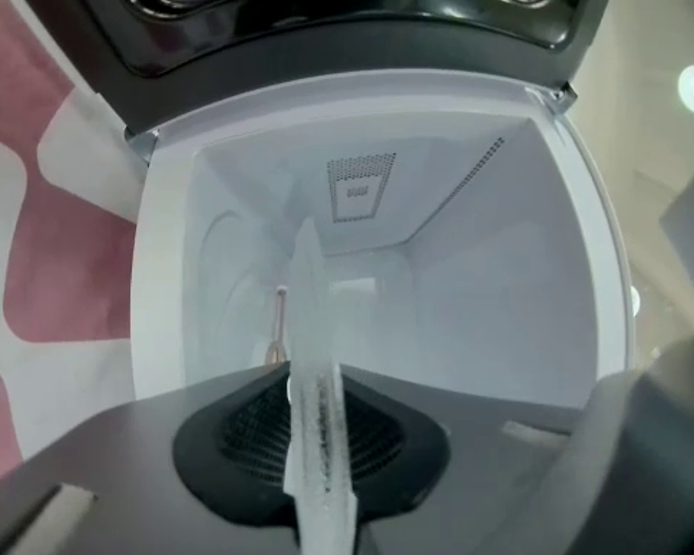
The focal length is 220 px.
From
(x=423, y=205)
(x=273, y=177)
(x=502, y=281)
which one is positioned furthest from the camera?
(x=423, y=205)

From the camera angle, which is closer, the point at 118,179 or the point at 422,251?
the point at 118,179

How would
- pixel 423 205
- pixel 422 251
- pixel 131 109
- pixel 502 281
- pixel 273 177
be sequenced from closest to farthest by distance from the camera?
pixel 131 109, pixel 273 177, pixel 502 281, pixel 423 205, pixel 422 251

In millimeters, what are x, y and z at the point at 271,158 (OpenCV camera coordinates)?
(-37, -62, 97)

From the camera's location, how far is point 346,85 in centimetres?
7.9

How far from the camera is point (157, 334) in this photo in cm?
6.7

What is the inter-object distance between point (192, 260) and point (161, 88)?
0.255 ft

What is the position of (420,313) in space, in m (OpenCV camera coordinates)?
(0.107, 0.052, 0.313)

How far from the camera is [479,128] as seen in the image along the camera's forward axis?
95mm

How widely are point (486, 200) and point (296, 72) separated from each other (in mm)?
151

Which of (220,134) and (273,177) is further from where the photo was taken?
(273,177)

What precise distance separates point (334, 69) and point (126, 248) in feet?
0.419

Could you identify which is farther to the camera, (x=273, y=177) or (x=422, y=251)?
(x=422, y=251)

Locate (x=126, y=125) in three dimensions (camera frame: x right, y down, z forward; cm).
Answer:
(-10.2, -7.2, 5.5)

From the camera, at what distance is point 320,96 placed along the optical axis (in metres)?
0.078

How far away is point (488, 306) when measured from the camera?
0.168m

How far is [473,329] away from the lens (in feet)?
0.629

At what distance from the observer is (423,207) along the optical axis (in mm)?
206

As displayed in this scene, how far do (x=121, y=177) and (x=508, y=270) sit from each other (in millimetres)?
240

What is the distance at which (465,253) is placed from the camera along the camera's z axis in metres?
0.194

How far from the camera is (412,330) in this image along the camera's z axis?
12.73 inches

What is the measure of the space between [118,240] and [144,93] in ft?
0.228

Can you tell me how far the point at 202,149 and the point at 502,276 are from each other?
0.202 metres
